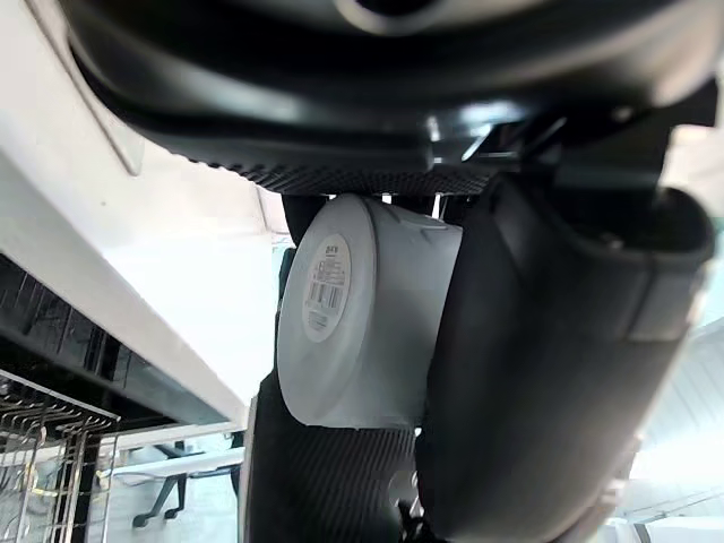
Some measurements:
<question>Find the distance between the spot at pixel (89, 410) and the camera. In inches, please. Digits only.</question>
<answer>19.2</answer>
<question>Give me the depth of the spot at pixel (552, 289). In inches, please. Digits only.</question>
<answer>1.8</answer>
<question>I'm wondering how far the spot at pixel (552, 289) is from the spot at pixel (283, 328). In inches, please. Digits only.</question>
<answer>2.9</answer>
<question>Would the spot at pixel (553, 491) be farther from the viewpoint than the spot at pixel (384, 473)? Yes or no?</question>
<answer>no</answer>
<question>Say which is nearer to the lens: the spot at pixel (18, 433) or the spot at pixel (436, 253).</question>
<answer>spot at pixel (436, 253)</answer>
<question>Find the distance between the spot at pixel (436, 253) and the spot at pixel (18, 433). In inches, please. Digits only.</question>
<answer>27.9</answer>
